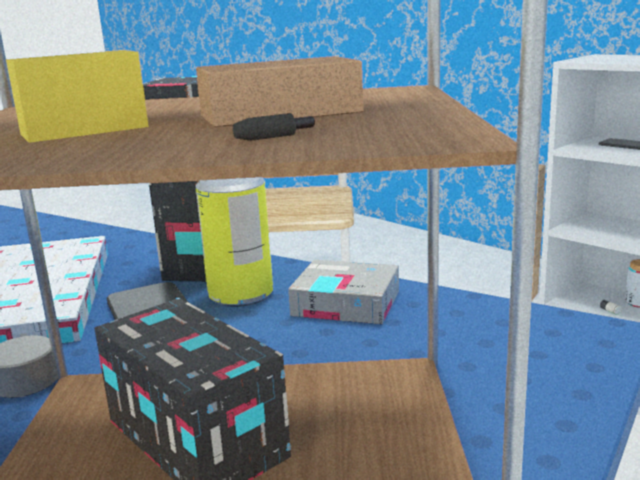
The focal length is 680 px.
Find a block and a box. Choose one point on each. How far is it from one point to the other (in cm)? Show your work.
Block: pixel (77, 94), depth ≈ 34.3 cm
Box: pixel (195, 393), depth ≈ 37.3 cm
Gap in the image plane ≈ 16.6 cm
Depth gap = 37.3 − 34.3 = 3.0 cm
Straight-line distance = √(gap in the image plane² + depth gap²) = √(16.6² + 3.0²) = 16.9 cm
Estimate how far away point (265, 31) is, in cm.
378.9
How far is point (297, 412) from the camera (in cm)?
48.2
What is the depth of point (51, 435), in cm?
47.1
